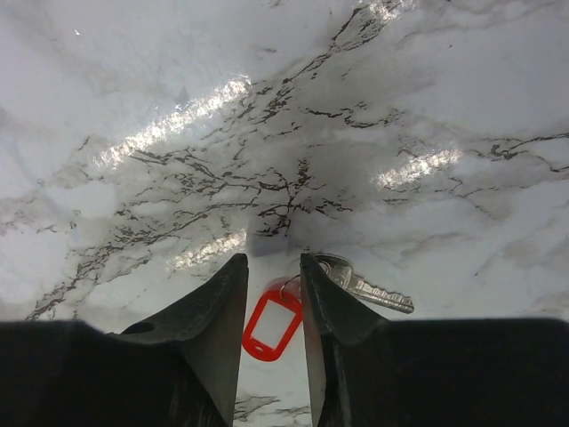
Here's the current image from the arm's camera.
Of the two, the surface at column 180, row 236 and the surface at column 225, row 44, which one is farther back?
The surface at column 180, row 236, it's more distant.

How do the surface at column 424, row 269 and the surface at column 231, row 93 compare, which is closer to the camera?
The surface at column 231, row 93 is closest.

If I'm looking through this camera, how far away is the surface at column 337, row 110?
Close to 12.9 centimetres.

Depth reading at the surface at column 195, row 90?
I'd say 13.1 centimetres.

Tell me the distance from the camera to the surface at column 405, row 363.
Estimated at 3.2 centimetres.

